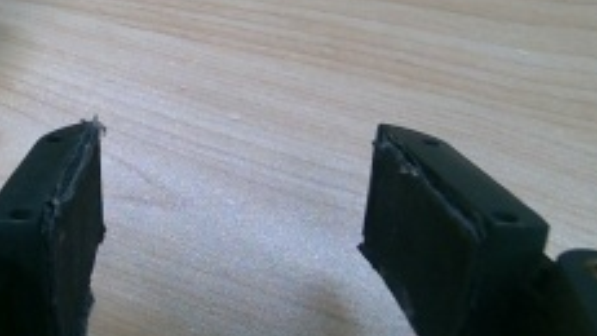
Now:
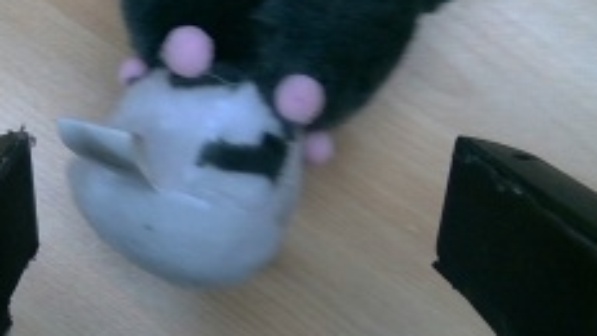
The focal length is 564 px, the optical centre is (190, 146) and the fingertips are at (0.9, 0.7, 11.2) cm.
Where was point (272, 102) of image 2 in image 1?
out of view
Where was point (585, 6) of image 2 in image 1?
[107, 51]
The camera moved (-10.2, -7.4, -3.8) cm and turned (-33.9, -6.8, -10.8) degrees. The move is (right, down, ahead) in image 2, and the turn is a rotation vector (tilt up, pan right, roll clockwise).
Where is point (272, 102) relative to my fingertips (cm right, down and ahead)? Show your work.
Same point in image 1: out of view, so can't triangulate
Depth ≈ 12.0 cm
Right of the camera = (x - centre x) * depth / focal length = (272 - 190) * 12.0 / 564 = 1.7 cm
Down from the camera = (y - centre y) * depth / focal length = (102 - 146) * 12.0 / 564 = -0.9 cm
From the fingertips = (right, down, depth) - fingertips = (1.7, -0.9, 12.0) - (0.9, 0.7, 11.2) = (0.8, -1.6, 0.8) cm
Between the fingers? maybe
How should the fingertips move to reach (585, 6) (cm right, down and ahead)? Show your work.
Same point in image 1: (107, 51)
Lens distortion: small
Without the rotation = (107, 51) rotated by (33.9, 6.8, 10.8) degrees = (225, -397)
Disparity in y = -397 - 6 = -403 px
Pixels from centre = -397 - 146 = -543 px
Depth = (focal length * move down - pixels from centre * move ahead) / disparity = (564 * (-7.4) - (-543) * (-3.8)) / (-403) = (-4173.6 - 2063.4) / (-403) = -6237 / (-403) = 15.5 cm
Right of the camera ≈ 11.0 cm
Down from the camera ≈ -3.9 cm
From the fingertips = (right, down, depth) - fingertips = (11.0, -3.9, 15.5) - (0.9, 0.7, 11.2) = (10.1, -4.6, 4.3) cm
Between the fingers? no
